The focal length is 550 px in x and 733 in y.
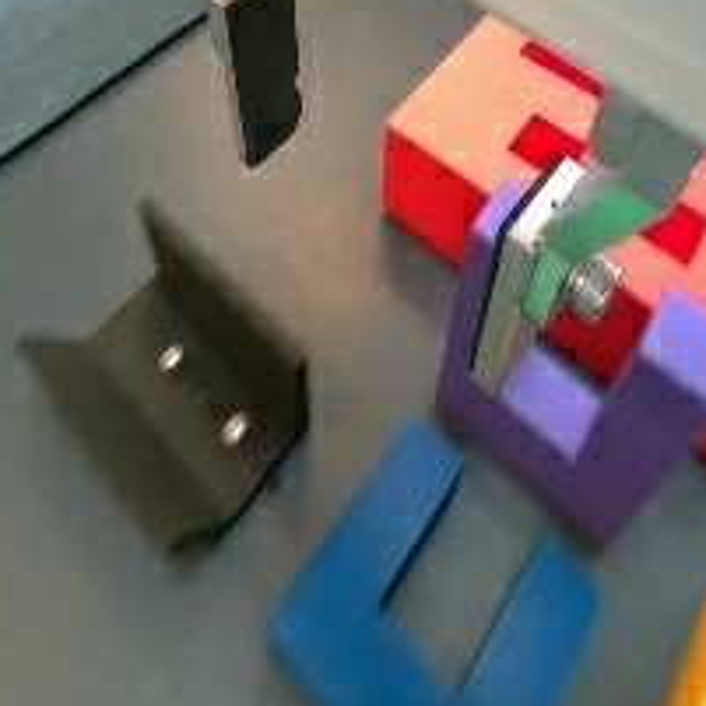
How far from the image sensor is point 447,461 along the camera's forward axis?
9.82 inches

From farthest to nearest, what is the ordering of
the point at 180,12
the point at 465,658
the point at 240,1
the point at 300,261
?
1. the point at 180,12
2. the point at 300,261
3. the point at 465,658
4. the point at 240,1

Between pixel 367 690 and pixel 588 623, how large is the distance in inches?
3.58

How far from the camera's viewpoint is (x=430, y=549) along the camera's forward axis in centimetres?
26.2

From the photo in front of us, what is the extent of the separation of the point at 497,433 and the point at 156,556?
17.2 centimetres

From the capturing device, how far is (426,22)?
45.7cm

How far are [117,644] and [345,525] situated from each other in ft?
0.36

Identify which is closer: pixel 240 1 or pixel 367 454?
pixel 240 1

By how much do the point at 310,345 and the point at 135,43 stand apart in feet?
0.83

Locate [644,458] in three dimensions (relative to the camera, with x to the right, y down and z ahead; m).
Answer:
(0.115, 0.031, 0.217)

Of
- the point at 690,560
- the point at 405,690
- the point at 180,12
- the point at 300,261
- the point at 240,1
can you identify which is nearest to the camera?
the point at 240,1

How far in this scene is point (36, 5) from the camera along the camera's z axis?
0.38 metres

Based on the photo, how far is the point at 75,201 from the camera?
358 millimetres

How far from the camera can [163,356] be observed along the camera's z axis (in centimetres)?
29.1

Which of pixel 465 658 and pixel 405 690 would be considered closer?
pixel 405 690

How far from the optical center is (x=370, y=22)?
1.495 ft

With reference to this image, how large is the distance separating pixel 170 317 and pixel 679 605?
281 mm

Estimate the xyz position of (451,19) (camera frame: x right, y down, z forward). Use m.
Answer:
(0.083, -0.211, 0.459)

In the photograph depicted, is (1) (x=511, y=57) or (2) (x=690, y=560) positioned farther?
(1) (x=511, y=57)

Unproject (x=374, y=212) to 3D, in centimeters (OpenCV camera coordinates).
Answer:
(1.4, -6.9, 35.9)

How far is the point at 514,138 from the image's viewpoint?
0.32 metres

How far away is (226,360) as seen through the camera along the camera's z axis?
30.0 cm

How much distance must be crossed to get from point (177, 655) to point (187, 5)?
379 mm
